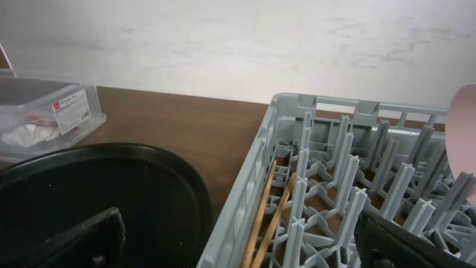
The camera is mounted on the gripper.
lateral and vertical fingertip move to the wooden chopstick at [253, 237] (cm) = right by 2, down by 14
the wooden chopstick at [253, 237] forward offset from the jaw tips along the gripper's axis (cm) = 12
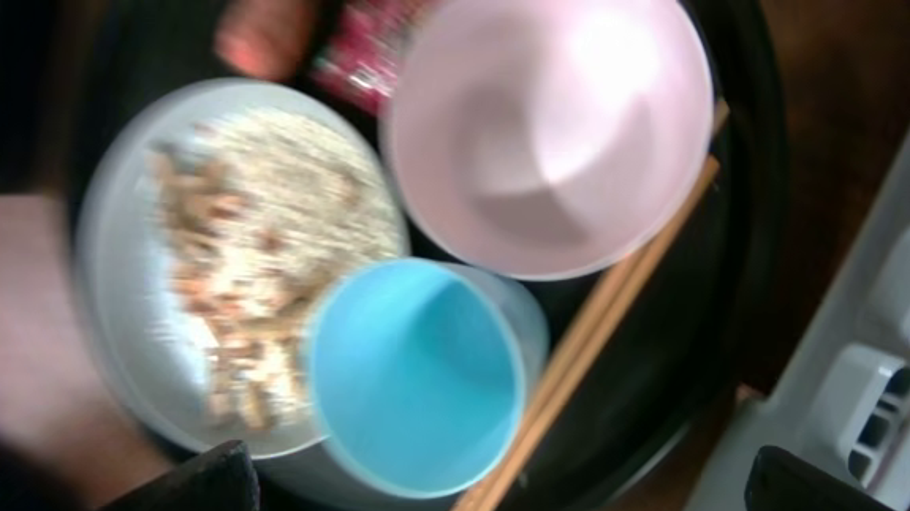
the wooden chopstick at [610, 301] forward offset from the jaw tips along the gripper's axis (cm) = 12
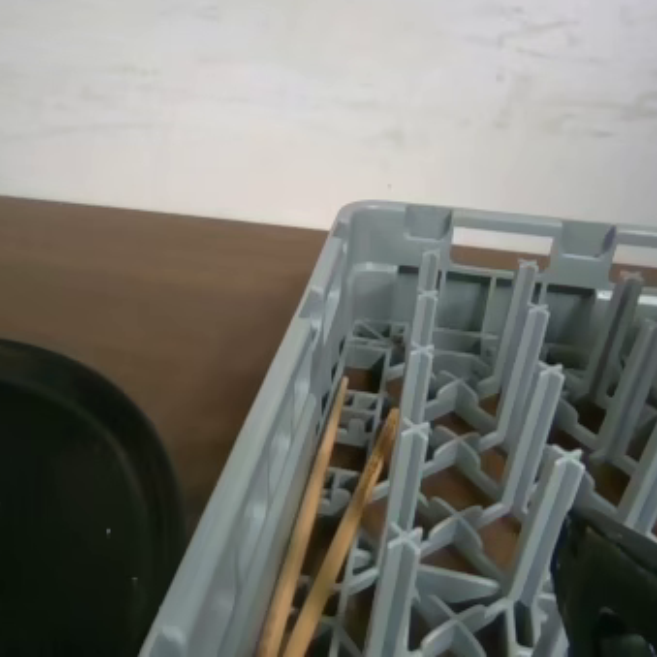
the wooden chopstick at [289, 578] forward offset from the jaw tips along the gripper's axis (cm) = 12
